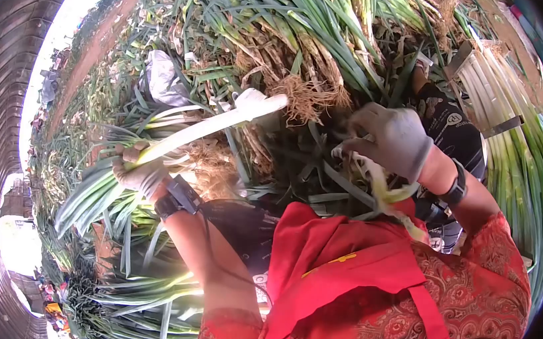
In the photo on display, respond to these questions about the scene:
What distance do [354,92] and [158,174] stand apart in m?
0.615

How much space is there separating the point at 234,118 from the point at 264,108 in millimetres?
54

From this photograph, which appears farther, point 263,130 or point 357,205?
point 263,130

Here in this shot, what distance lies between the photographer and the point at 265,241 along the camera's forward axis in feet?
1.336

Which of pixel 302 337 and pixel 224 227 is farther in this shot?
pixel 224 227

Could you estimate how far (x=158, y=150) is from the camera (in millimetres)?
334

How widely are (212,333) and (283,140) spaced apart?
598 mm

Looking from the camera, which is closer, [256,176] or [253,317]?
[253,317]

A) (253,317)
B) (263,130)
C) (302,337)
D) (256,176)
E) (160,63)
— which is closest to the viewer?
(302,337)

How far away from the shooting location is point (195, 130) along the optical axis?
33.9 centimetres

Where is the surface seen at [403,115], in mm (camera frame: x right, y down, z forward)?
(172, -69, 220)

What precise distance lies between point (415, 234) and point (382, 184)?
0.461ft

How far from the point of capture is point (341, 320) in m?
0.193

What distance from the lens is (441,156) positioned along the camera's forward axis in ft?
0.680

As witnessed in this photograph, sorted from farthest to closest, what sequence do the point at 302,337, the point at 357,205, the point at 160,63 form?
the point at 160,63, the point at 357,205, the point at 302,337

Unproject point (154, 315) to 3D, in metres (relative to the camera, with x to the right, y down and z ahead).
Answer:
(-0.480, 0.618, 0.585)

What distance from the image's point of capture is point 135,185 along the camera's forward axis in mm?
321

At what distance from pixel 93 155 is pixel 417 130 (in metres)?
2.193

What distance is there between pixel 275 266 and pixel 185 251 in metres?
0.183

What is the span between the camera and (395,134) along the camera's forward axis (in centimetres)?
21.4

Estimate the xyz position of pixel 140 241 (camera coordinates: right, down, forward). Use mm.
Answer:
(-621, 348, 787)

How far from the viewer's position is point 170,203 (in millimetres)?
330

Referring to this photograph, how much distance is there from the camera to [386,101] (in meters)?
0.550
